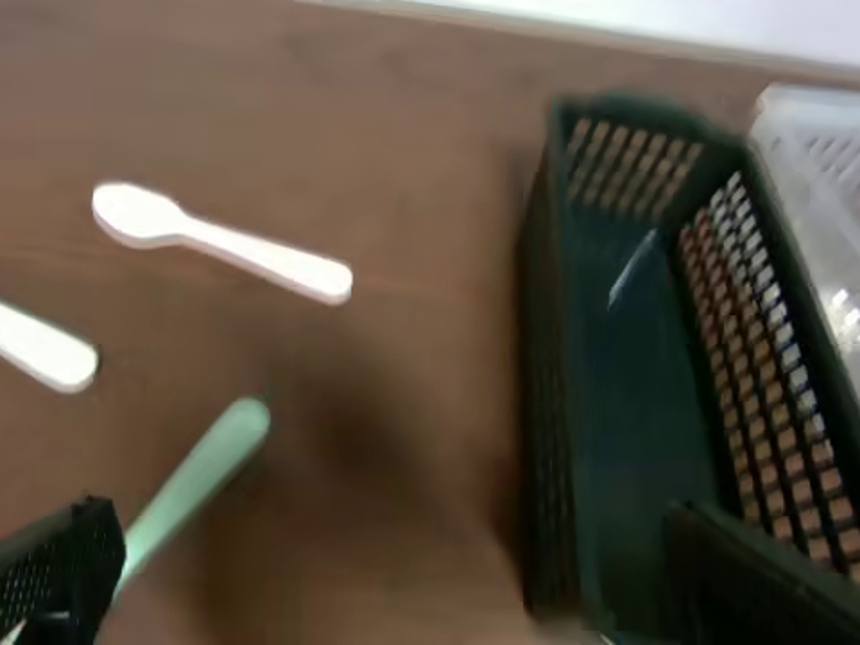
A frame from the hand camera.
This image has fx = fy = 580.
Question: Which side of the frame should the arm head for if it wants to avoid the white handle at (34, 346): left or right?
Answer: right

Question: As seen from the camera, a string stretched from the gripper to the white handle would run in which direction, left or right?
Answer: left

